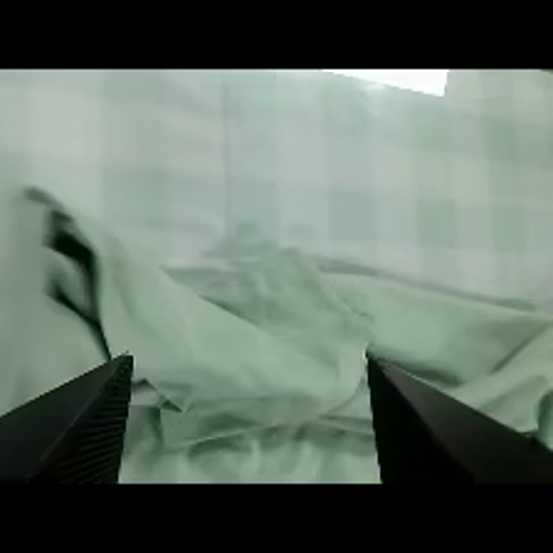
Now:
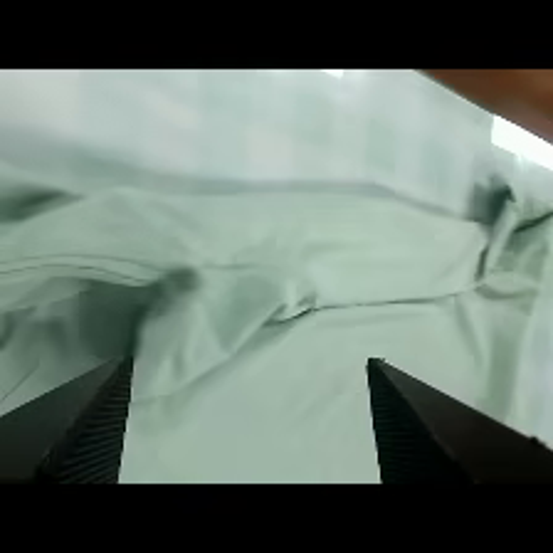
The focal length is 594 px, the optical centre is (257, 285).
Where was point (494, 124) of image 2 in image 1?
out of view
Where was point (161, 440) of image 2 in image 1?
[221, 453]
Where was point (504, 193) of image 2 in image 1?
out of view
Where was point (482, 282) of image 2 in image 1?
out of view
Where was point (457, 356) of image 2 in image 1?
out of view
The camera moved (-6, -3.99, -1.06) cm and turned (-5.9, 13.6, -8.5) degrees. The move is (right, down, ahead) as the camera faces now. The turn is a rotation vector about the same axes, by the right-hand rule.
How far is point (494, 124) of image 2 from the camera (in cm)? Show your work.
In image 1: out of view, so can't triangulate
Depth by eye ≈ 58.6 cm
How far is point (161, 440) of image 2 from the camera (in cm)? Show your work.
In image 1: (221, 453)
Lens distortion: small
With the camera's turn undone = (221, 453) rotated by (5.9, -13.6, 8.5) degrees = (57, 377)
Parallax in x = 57 − 161 = -104 px
Pixels from centre = 57 − 257 = -200 px
Depth = (focal length × move right − pixels from centre × move ahead) ÷ parallax = (594 × (-6) − (-200) × (-1.06)) ÷ (-104) = (-3564 − 212) ÷ (-104) = -3776 ÷ (-104) = 36.3 cm
